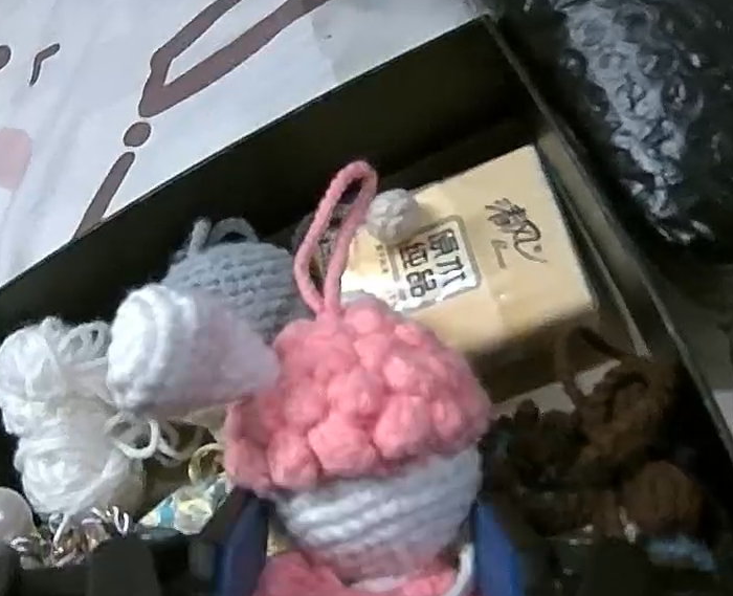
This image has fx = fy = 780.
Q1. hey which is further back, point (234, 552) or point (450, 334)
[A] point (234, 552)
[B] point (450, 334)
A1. [B] point (450, 334)

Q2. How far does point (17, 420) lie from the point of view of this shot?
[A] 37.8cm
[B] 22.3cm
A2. [B] 22.3cm

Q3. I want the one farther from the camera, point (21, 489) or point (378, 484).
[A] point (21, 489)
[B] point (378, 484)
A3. [A] point (21, 489)

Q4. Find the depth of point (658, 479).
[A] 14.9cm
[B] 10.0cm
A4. [A] 14.9cm

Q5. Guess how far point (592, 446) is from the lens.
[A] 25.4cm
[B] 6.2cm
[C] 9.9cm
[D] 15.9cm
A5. [D] 15.9cm

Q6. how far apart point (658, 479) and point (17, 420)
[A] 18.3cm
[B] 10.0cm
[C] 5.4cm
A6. [A] 18.3cm

